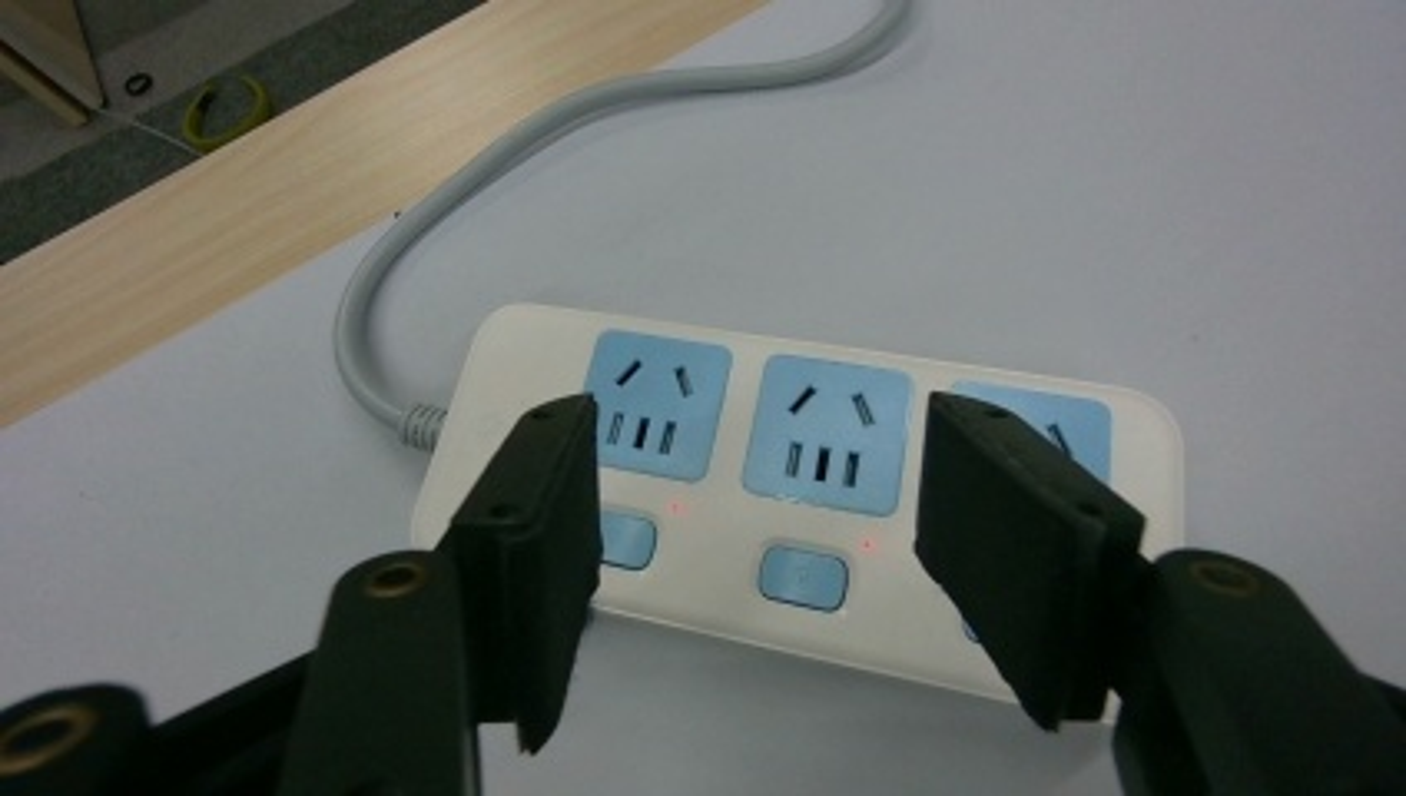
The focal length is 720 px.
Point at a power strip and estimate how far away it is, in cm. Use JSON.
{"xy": [757, 436], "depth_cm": 16.3}
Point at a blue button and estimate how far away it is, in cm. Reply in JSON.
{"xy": [804, 575], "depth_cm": 15.0}
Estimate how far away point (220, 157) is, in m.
0.30
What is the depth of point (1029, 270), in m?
0.20
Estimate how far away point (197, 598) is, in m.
0.20
